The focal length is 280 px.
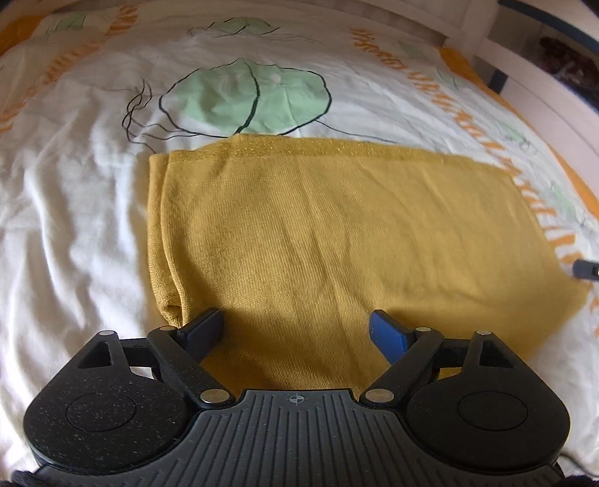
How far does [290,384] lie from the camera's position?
0.411 ft

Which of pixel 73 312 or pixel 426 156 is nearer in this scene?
pixel 73 312

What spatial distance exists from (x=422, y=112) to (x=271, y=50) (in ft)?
1.099

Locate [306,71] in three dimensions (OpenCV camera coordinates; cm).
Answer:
(1.5, -29.2, 39.0)

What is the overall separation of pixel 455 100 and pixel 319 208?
1.900 feet

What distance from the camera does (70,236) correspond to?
0.148 metres

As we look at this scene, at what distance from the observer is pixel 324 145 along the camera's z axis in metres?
0.236

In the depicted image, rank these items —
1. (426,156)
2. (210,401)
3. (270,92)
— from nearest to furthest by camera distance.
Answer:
(210,401), (426,156), (270,92)

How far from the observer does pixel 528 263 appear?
216 millimetres

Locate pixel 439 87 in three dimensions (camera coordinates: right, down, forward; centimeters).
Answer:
(36.0, -40.9, 54.7)

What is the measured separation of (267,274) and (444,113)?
0.492 m

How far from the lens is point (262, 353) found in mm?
134

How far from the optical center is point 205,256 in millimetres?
159

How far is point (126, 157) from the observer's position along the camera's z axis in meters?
0.204

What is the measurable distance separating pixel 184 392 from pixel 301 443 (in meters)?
0.035

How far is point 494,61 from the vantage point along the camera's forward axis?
2.433 ft

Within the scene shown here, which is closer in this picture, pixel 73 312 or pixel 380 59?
pixel 73 312

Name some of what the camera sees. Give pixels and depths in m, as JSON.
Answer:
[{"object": "mustard-yellow knit garment", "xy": [337, 232], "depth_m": 0.190}, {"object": "white bedspread", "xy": [75, 209], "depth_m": 0.163}]
